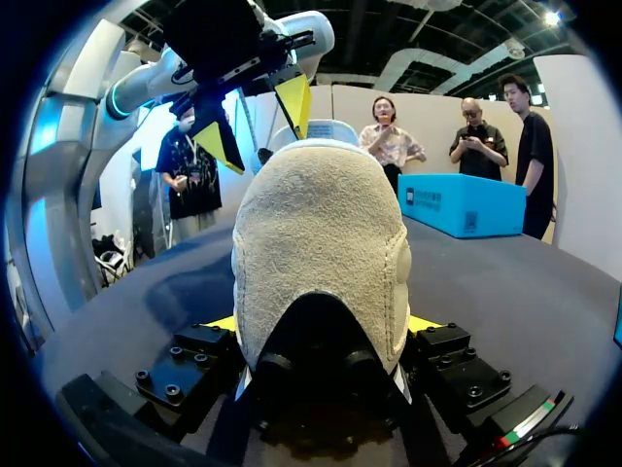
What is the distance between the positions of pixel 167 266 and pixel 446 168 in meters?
2.201

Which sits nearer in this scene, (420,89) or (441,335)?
(441,335)

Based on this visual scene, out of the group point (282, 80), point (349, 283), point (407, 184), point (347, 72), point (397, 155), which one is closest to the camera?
point (349, 283)

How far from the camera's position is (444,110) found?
60.14 inches

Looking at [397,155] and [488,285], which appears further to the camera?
[397,155]

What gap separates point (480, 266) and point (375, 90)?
81.43 inches

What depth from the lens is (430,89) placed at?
136.56 inches

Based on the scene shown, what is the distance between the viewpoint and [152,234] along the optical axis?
186.9 centimetres

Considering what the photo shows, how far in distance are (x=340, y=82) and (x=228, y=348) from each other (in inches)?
205.86

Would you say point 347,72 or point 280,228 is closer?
point 280,228

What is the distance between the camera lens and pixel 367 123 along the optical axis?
171.3 cm

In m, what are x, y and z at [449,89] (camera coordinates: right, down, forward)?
(2.920, -3.509, 3.124)

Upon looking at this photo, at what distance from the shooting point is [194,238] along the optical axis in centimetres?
43.6

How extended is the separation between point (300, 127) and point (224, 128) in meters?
0.058

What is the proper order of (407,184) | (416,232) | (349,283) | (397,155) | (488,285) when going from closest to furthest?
(349,283) → (488,285) → (416,232) → (407,184) → (397,155)

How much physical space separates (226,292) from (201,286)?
4.2cm

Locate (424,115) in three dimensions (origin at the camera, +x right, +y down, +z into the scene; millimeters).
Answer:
(1005, -1249, 1606)

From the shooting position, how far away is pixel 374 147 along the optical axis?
4.978 feet

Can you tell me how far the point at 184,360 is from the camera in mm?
53

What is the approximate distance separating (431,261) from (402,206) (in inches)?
17.18

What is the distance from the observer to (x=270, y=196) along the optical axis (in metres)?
0.063

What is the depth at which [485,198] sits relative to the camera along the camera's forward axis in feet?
1.181

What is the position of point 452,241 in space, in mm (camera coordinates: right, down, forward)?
(263, 5, 362)
